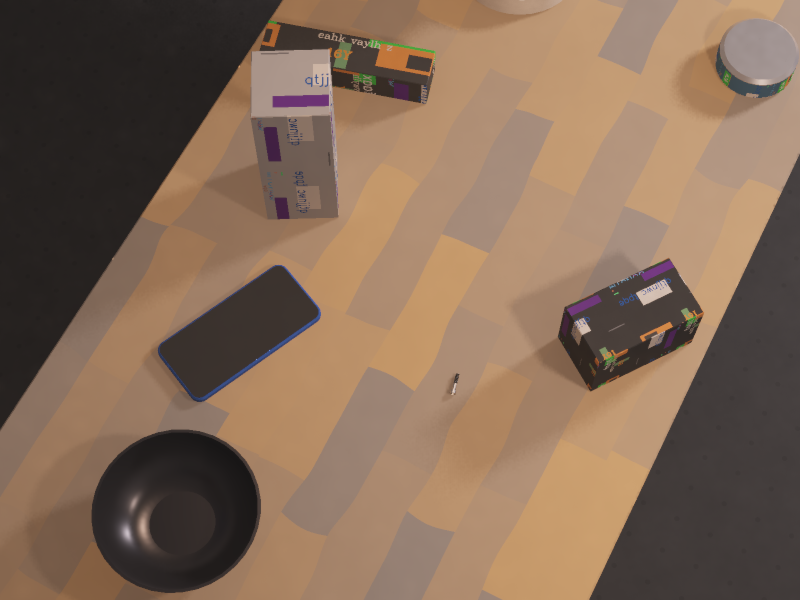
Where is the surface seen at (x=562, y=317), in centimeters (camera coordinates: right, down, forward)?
(15.9, 1.7, 153.7)

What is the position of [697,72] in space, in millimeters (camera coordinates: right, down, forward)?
(324, -248, 1712)

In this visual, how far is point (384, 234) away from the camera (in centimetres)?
163.1

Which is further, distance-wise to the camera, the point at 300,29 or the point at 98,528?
the point at 300,29

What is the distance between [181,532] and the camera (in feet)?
4.908

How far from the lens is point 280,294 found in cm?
159.4

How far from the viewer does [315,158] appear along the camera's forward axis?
1.523 meters

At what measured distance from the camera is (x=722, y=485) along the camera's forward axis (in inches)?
85.33

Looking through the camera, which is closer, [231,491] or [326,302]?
[231,491]

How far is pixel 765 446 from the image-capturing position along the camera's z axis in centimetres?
219.0

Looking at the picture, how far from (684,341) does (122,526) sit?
0.578 m

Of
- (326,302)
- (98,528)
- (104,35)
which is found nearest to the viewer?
(98,528)

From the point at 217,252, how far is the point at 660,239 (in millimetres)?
459

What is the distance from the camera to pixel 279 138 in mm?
1486

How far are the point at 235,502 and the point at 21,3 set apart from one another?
4.197ft

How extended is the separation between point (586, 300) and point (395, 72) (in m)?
0.339

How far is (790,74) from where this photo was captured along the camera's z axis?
167.4 centimetres
